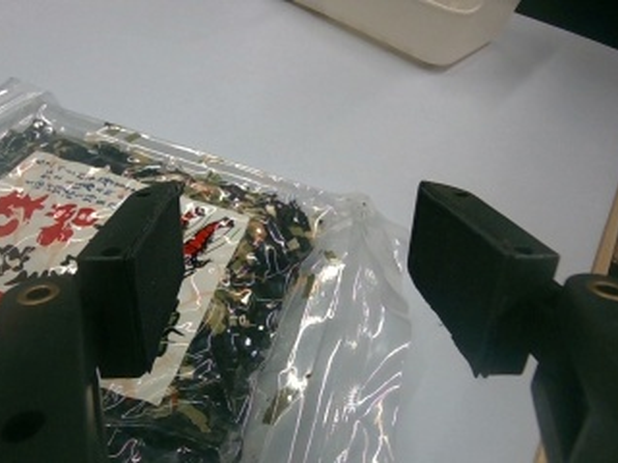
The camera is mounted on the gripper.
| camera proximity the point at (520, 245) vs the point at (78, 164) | The point at (520, 245). |
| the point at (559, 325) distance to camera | 3.0 inches. |
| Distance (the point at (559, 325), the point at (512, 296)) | 0.4 inches. |
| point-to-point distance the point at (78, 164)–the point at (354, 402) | 6.9 inches. |
